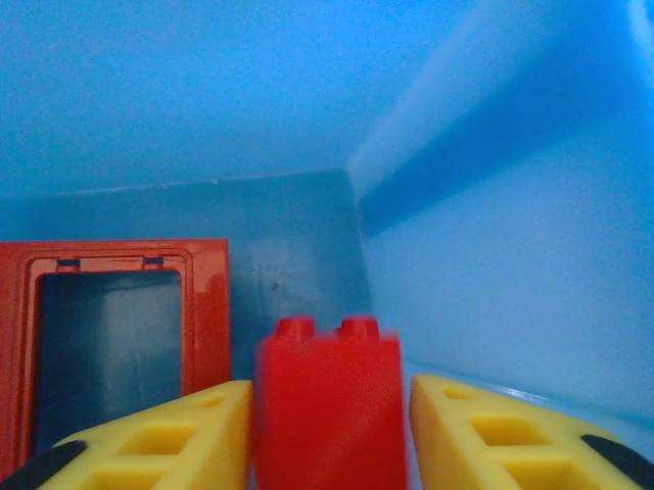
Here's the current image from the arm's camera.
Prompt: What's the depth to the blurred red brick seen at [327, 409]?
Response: around 8.0 cm

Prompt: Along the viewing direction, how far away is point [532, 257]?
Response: around 8.0 cm

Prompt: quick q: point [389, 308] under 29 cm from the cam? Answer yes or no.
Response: yes

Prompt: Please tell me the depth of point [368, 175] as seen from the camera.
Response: around 13.5 cm

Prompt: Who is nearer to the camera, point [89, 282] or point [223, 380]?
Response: point [223, 380]

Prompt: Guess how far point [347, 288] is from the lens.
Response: around 14.5 cm

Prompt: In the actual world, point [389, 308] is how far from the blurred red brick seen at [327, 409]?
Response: around 6.1 cm

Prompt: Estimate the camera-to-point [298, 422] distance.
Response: around 7.9 cm

